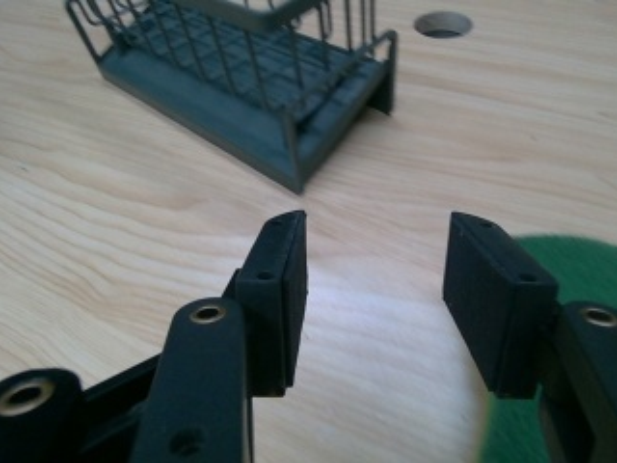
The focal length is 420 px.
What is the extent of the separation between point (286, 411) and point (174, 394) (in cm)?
12.7

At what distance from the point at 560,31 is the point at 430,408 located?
12.77 inches

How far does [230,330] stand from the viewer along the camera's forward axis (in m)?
0.068

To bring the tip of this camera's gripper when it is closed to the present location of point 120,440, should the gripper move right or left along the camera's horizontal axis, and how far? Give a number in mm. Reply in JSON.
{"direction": "left", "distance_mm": 46}

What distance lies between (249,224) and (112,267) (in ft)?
0.246

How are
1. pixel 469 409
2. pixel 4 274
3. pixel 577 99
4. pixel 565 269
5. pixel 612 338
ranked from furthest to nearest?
pixel 577 99
pixel 4 274
pixel 565 269
pixel 469 409
pixel 612 338

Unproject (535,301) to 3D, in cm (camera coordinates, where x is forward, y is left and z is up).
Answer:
(7.2, -4.1, -1.3)

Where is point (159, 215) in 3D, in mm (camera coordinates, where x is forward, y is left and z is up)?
(251, 86, 10)

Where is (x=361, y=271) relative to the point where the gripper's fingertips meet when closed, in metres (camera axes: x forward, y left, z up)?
(0.096, -0.009, -0.013)

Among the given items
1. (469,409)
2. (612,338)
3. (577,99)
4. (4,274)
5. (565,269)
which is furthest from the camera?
(577,99)

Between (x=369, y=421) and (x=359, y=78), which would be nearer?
(x=369, y=421)

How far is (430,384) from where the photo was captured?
16.9 cm

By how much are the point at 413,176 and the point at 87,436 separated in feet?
0.697

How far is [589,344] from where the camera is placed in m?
0.060

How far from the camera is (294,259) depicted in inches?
3.50

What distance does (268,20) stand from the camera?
0.556 ft

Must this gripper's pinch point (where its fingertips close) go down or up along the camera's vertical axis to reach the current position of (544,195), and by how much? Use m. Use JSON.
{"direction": "up", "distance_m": 0.026}

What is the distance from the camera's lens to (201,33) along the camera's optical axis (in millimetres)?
325

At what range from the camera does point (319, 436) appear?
16.4cm

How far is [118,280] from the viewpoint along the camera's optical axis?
0.739ft

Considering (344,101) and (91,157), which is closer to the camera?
(344,101)

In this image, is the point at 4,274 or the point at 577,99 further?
the point at 577,99

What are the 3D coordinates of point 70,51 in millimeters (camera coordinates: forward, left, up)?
(398, 216, 164)

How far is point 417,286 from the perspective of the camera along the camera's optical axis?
0.198 m

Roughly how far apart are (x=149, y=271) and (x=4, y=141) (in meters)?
0.186

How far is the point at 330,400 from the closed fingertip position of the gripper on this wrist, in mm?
88

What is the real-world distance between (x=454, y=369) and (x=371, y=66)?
18.1cm
